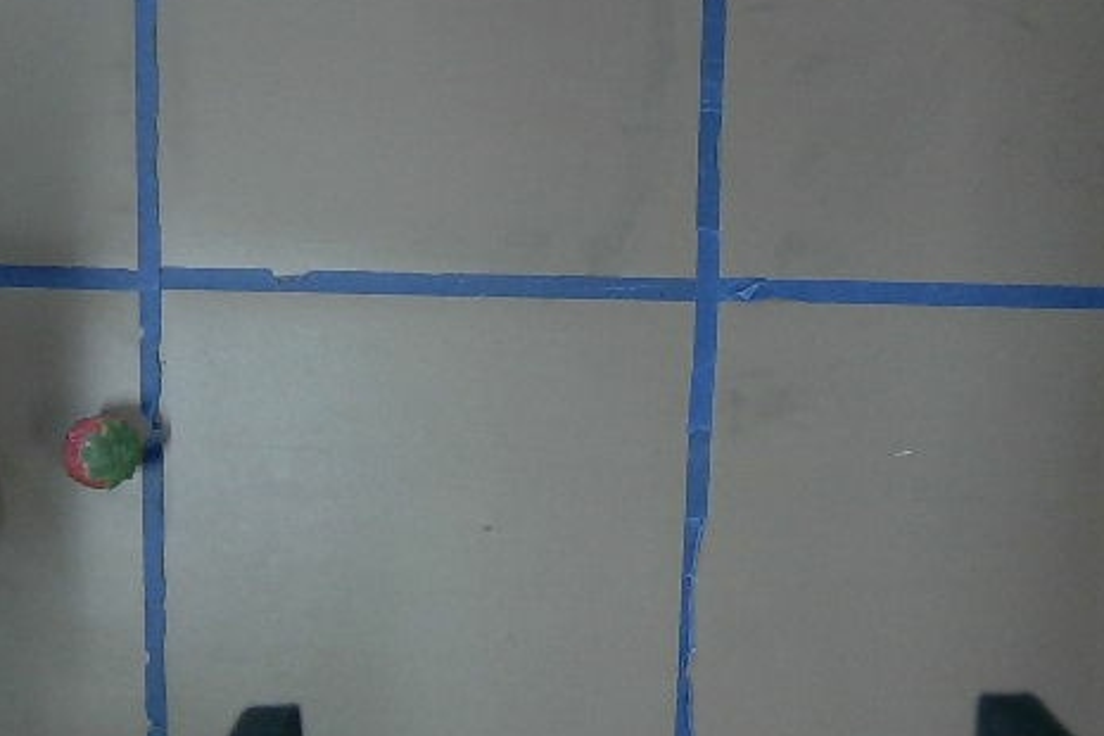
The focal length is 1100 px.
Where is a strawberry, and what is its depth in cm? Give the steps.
Position in the image: (105, 449)
Edge pixels: (103, 416), (103, 487)
Span in pixels = 487 − 416 = 71 px
True span ≈ 3.0 cm
Depth = focal length × true span / span in pixels = 1100 × 3.0 / 71 = 46.5 cm
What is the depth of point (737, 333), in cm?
47.6
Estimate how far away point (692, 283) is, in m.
0.474
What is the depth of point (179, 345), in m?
0.485
